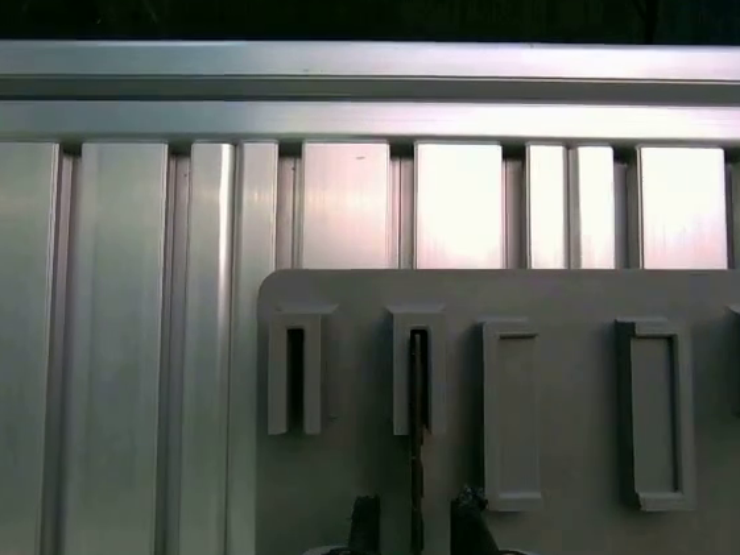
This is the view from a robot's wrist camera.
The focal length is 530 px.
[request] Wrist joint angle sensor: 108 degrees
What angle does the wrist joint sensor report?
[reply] The wrist joint sensor reports 108 degrees.
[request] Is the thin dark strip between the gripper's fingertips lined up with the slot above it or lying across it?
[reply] Lined up with it
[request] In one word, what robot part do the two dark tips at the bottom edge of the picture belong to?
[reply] Gripper
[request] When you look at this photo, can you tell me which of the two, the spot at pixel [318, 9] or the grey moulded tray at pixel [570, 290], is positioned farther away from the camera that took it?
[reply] The spot at pixel [318, 9].
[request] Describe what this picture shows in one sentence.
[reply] A gripper's dark fingertips are around a thin dark strip at a slot in a grey moulded board, which lies on a ridged, silvery metal surface.
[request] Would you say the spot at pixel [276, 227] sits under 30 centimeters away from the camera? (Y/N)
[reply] Y.
